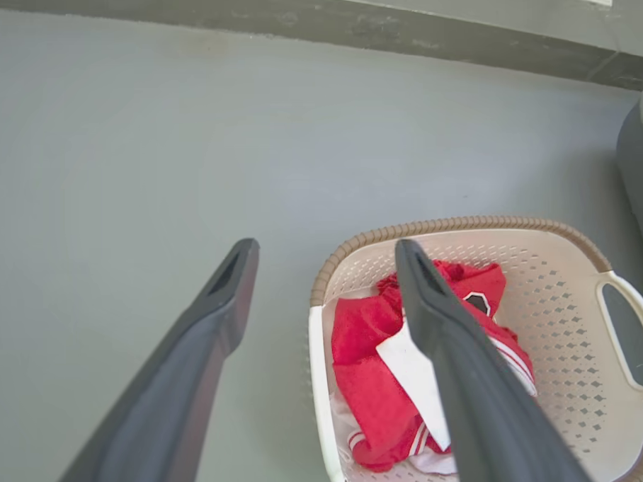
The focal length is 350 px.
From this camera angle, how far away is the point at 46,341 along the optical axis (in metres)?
0.328

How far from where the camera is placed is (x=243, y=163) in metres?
0.426

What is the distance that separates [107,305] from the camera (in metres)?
0.348

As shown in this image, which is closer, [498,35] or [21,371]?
[21,371]

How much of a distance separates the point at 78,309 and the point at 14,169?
0.184m

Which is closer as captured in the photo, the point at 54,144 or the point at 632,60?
the point at 54,144

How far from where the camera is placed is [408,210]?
0.447 metres

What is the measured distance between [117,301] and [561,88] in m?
0.733

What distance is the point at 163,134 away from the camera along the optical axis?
1.370 ft

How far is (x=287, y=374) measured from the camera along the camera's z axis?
1.187 ft

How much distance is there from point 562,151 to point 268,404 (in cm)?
55.2

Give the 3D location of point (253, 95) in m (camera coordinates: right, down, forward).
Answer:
(-0.092, -0.197, 0.459)

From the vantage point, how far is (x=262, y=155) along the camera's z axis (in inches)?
17.08

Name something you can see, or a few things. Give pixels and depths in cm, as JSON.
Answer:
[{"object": "basket", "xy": [569, 284], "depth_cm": 33.2}]

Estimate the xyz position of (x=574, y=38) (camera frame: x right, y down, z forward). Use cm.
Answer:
(39.3, -31.5, 51.8)

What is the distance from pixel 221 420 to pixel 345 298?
0.560ft

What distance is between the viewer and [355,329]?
0.341m
